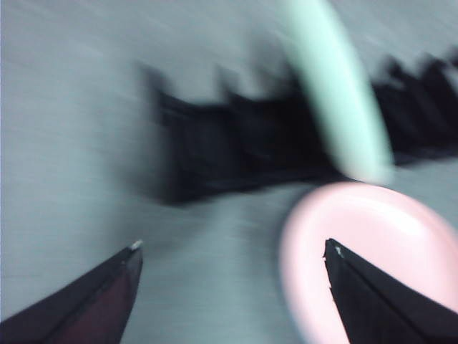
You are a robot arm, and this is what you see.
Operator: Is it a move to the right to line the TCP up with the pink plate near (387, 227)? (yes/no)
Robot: Yes.
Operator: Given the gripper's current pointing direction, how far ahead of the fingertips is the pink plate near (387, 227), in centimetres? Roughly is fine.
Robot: 22 cm.
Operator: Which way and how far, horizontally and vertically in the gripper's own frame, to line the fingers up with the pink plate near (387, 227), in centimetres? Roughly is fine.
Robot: 17 cm to the right, 12 cm down.
